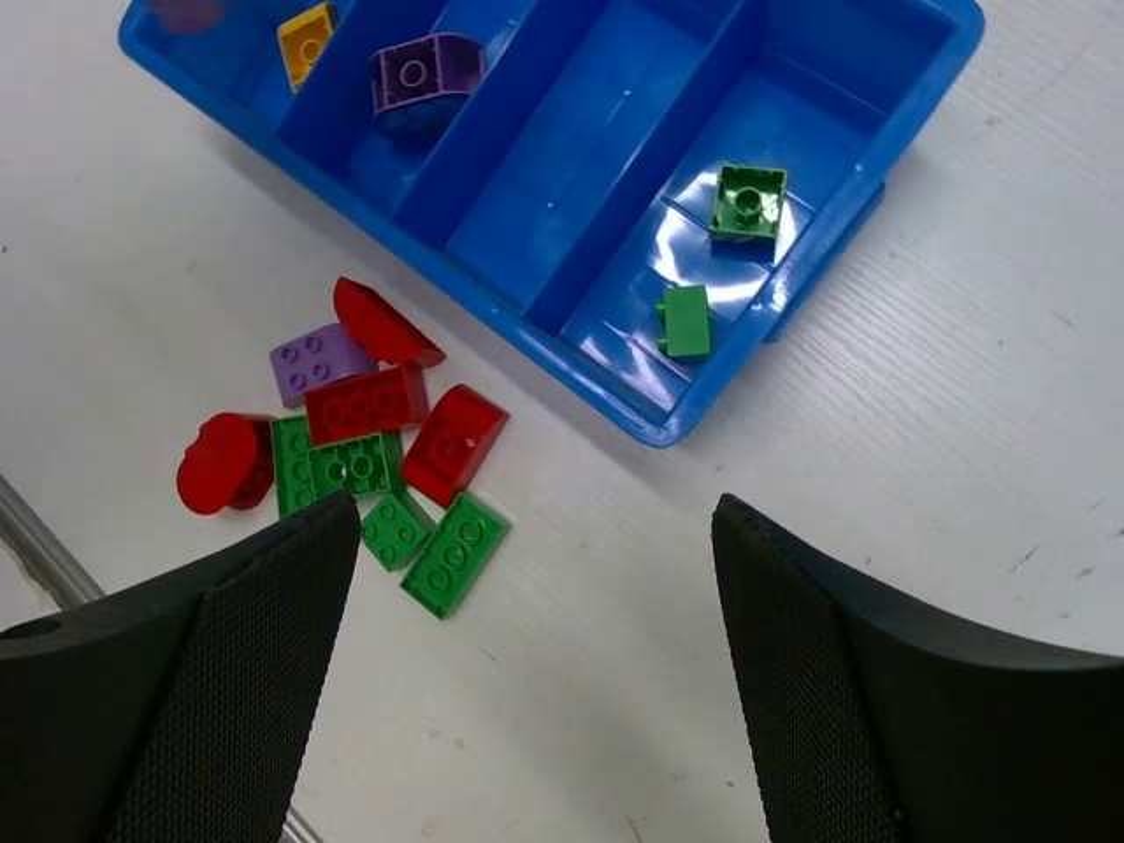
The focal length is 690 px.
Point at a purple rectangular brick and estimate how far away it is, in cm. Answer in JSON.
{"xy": [318, 359], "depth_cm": 38.3}
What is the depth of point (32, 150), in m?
0.465
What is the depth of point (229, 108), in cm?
32.4
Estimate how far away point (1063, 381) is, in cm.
30.6
